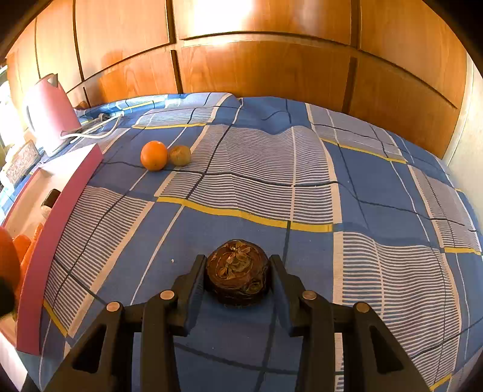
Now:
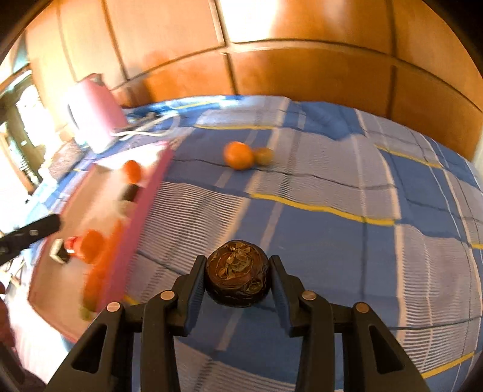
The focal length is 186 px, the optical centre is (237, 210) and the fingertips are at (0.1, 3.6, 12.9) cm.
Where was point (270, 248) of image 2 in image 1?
[158, 259]
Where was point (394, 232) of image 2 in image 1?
[331, 240]
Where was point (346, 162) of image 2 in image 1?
[279, 157]
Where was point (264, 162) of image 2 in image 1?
[179, 161]
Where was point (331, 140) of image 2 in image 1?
[267, 134]
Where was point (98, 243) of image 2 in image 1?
[25, 249]
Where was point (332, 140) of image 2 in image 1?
[268, 134]
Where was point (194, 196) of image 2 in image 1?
[107, 202]
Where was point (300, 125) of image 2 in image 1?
[234, 121]
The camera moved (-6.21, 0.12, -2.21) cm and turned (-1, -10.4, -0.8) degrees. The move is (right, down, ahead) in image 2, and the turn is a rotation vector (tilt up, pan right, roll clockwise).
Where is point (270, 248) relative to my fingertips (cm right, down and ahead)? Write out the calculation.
Same point in image 1: (158, 259)
Lens distortion: too large to triangulate
Depth ≈ 15.8 cm
Right of the camera = (x - centre x) * depth / focal length = (270 - 237) * 15.8 / 186 = 2.8 cm
Down from the camera = (y - centre y) * depth / focal length = (248 - 210) * 15.8 / 186 = 3.2 cm
From the fingertips = (right, down, depth) - fingertips = (2.8, 3.2, 15.8) - (0.1, 3.6, 12.9) = (2.7, -0.4, 2.9) cm
Is that point where the fingertips would close? no
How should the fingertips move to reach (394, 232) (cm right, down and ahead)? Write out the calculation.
Same point in image 1: (331, 240)
Lens distortion: too large to triangulate
Depth ≈ 13.7 cm
Right of the camera ≈ 15.8 cm
Down from the camera ≈ 2.2 cm
From the fingertips = (right, down, depth) - fingertips = (15.8, 2.2, 13.7) - (0.1, 3.6, 12.9) = (15.7, -1.4, 0.8) cm
Is that point where the fingertips would close? no
